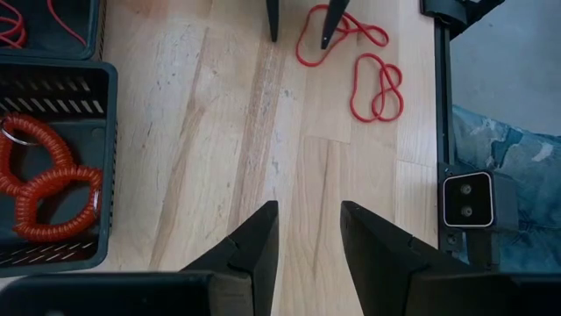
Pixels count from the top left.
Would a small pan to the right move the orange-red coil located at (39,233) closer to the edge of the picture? yes
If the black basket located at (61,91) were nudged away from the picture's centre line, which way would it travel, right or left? left
